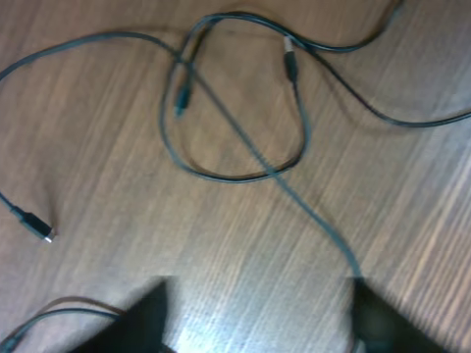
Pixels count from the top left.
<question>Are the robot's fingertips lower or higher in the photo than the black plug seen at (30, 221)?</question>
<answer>In the photo, the robot's fingertips appear lower than the black plug seen at (30, 221).</answer>
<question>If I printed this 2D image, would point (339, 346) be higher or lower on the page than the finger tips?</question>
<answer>In the 2D image, point (339, 346) appears lower than the finger tips.</answer>
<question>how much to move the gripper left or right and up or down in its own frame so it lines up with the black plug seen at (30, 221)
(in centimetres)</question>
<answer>It's 19.6 cm to the left and 7.2 cm down in the gripper's frame.</answer>
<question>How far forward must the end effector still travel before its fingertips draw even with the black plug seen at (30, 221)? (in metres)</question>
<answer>Around 0.150 m forward.</answer>
